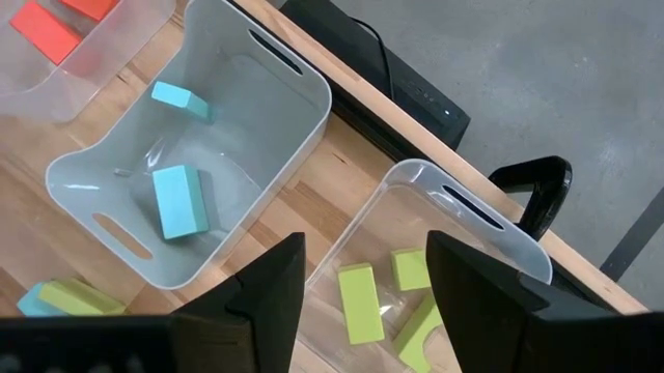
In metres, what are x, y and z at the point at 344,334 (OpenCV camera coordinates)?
(0.006, 0.139, 0.317)

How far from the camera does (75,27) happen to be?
337mm

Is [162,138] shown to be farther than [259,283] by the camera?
Yes

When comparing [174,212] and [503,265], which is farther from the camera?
[174,212]

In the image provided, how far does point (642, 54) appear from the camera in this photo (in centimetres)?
123.9

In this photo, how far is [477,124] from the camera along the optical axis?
1.213 m

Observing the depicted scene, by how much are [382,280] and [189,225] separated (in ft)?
0.594

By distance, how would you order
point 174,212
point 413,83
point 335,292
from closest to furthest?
1. point 174,212
2. point 335,292
3. point 413,83

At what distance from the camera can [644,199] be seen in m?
1.194

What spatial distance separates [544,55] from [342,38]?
3.088ft

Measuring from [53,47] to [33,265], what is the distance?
0.681 feet

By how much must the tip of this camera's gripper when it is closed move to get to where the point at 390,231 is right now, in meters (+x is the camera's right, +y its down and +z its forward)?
(0.039, 0.023, 0.212)

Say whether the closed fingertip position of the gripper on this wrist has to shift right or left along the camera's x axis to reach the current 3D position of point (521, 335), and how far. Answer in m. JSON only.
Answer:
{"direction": "right", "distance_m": 0.022}

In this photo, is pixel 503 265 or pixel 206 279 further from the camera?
pixel 206 279

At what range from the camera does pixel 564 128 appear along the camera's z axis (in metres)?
1.215

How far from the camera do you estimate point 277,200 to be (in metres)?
0.325

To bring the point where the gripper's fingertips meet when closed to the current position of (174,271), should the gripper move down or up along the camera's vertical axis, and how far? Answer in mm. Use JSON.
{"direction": "down", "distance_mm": 48}

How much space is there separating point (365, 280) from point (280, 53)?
0.665ft

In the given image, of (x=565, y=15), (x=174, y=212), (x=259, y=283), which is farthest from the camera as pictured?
(x=565, y=15)

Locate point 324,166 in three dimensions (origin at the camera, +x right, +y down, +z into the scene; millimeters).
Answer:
(-14, -21, 326)

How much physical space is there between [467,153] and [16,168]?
1.178m

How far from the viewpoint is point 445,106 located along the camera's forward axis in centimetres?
70.0

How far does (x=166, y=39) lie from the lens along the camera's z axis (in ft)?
1.110

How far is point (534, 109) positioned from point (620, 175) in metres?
0.389

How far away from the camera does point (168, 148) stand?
325 mm

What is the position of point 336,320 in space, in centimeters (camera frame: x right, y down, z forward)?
(-0.1, 12.6, 31.8)

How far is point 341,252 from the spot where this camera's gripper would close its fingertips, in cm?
21.6
